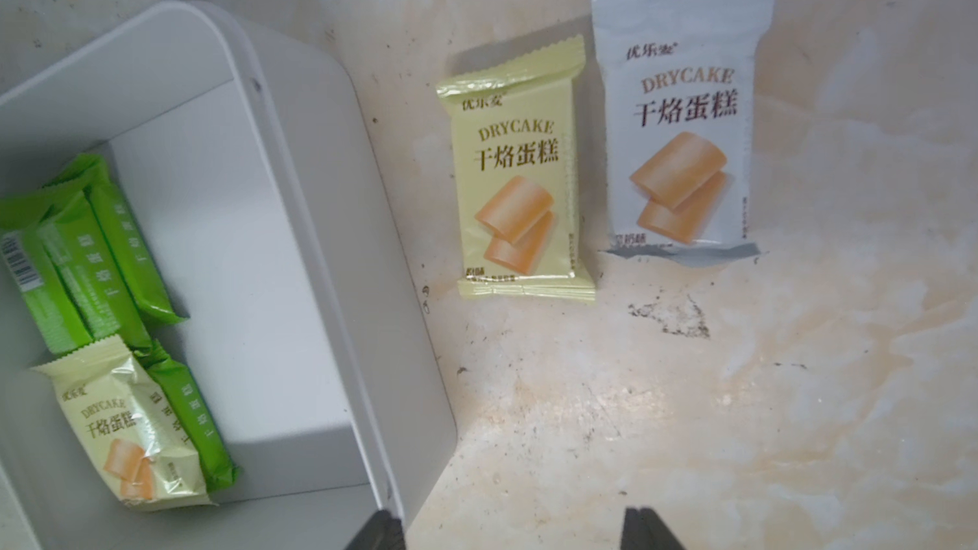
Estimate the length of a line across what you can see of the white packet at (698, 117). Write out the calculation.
Actual size ~ 4.4 cm
Edge pixels: (606, 125), (752, 113)
Size in pixels = sqrt((752 - 606)**2 + (125 - 113)**2) = 146 px
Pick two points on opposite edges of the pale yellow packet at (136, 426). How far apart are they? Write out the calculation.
Actual size ~ 4.6 cm
Edge pixels: (88, 457), (170, 406)
Size in pixels = sqrt((170 - 88)**2 + (457 - 406)**2) = 97 px
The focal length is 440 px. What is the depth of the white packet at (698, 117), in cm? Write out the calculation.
Distance = focal length * actual size / size in pixels = 440 * 4.4 / 146 = 13.3 cm
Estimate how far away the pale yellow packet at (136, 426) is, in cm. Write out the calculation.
Distance = focal length * actual size / size in pixels = 440 * 4.6 / 97 = 20.9 cm
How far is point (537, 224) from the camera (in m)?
0.156
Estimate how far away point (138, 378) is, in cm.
19.7
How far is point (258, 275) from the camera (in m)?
0.203
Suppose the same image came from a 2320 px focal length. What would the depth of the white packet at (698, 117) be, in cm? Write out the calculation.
Distance = focal length * actual size / size in pixels = 2320 * 4.4 / 146 = 69.9 cm
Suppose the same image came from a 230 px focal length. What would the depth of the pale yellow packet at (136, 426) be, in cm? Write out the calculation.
Distance = focal length * actual size / size in pixels = 230 * 4.6 / 97 = 10.9 cm
